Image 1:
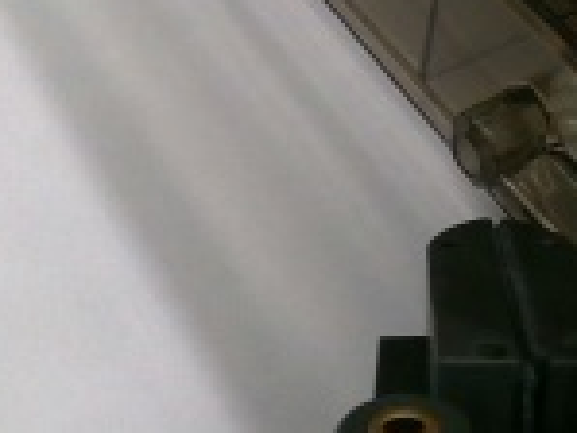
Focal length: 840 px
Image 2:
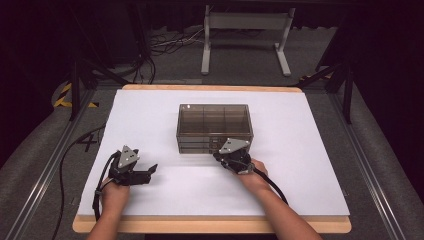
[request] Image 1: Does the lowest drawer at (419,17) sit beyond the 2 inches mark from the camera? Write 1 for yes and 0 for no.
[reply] 1
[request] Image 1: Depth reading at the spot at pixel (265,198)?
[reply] 4.9 inches.
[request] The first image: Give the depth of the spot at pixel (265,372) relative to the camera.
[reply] 4.3 inches.
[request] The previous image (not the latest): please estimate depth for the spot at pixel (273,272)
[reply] 4.7 inches.
